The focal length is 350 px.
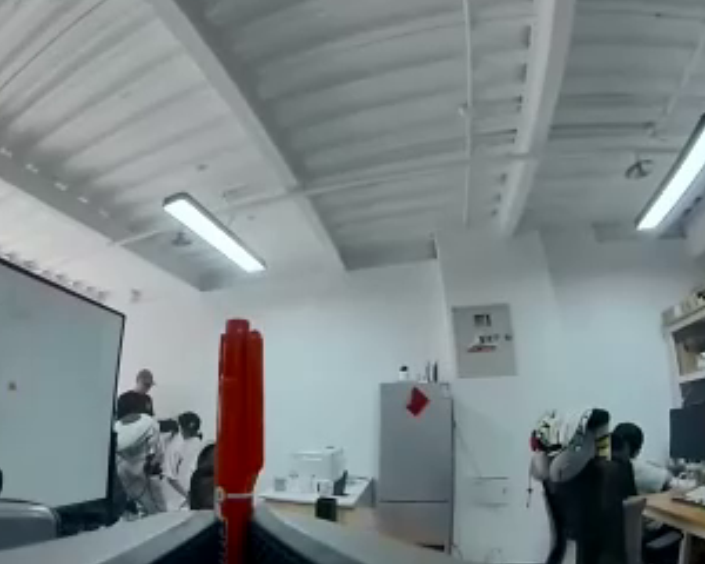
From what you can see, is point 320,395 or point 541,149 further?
point 320,395

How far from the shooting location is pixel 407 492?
7.203 ft

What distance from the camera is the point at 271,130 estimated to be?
1882mm

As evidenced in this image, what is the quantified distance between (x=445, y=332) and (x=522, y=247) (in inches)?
37.12

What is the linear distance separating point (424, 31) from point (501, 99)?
24.98 inches

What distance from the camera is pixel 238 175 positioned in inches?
92.38

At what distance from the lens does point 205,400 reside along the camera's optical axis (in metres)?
3.25

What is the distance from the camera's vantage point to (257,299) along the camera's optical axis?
11.720 feet

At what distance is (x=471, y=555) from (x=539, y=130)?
277.6 centimetres

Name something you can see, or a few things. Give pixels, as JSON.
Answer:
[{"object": "red marker", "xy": [238, 541]}]

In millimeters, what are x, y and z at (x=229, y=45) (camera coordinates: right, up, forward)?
(-492, 1118, 1475)

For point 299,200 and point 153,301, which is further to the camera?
point 153,301

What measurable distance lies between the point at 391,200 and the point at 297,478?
210.2 centimetres

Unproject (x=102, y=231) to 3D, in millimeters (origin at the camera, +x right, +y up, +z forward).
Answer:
(-1993, 492, 2443)

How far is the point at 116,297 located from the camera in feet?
13.22

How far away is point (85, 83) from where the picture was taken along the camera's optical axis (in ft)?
4.62

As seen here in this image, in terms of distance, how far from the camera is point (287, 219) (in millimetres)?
2943

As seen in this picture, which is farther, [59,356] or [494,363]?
[494,363]
